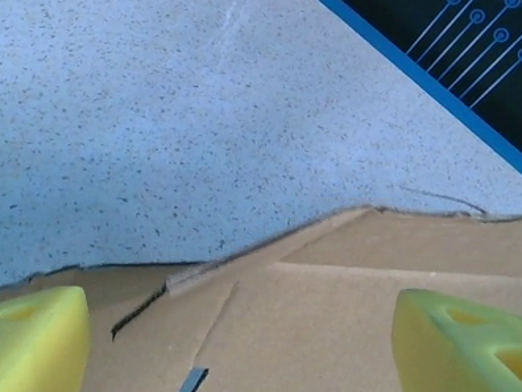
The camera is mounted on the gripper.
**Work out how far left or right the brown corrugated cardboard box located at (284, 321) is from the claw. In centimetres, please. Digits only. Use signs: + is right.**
1.4

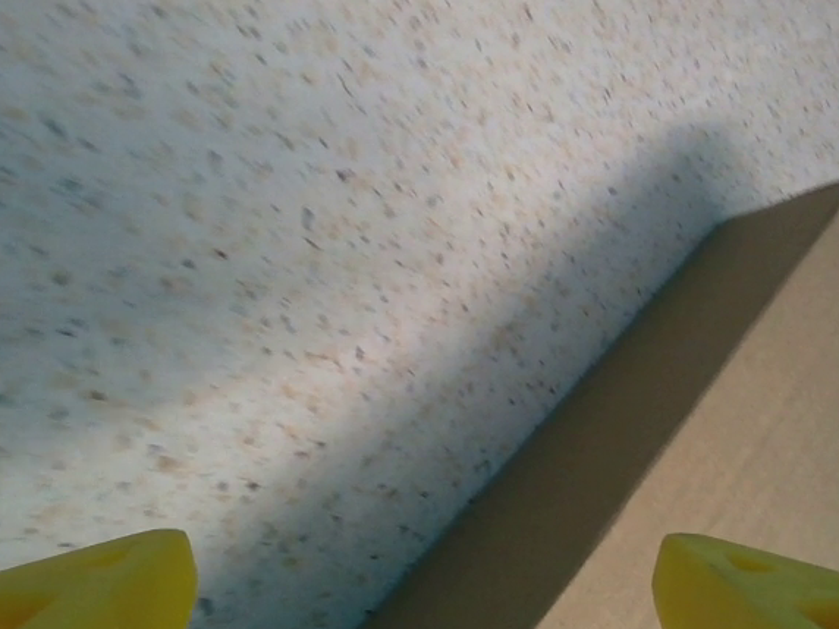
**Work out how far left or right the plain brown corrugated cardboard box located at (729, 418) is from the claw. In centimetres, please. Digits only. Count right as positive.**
8.2

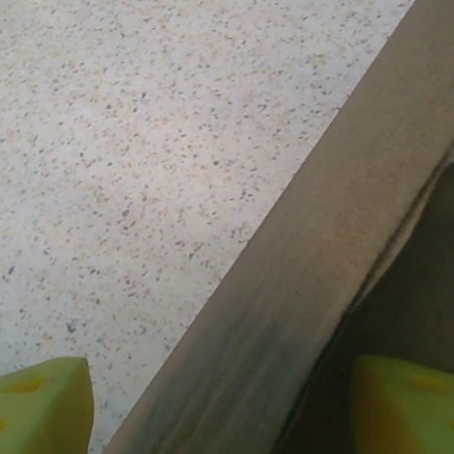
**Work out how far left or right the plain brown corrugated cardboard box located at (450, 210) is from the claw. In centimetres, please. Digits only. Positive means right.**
4.1

